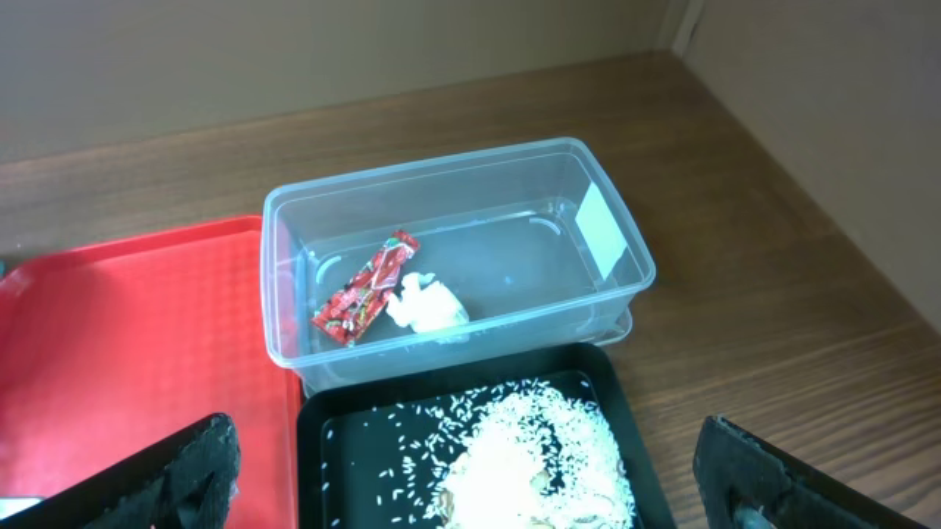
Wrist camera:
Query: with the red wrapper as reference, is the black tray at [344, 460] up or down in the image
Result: down
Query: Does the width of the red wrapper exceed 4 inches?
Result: No
